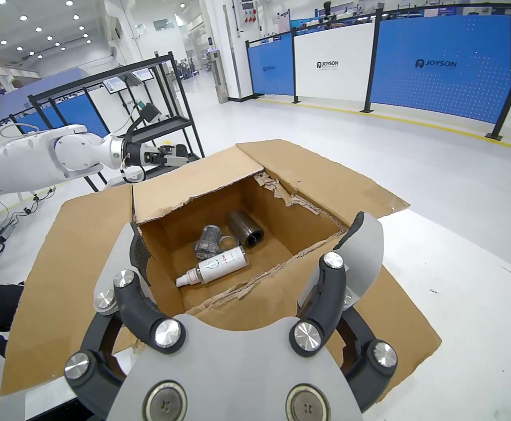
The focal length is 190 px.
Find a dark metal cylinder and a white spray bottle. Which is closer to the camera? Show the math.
Dark metal cylinder: pixel (245, 232), depth ≈ 37.4 cm
White spray bottle: pixel (218, 266), depth ≈ 33.9 cm
Comparison: 33.9 < 37.4
Closer: white spray bottle
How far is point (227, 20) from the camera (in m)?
3.393
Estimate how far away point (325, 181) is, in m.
0.275
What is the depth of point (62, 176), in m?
0.389
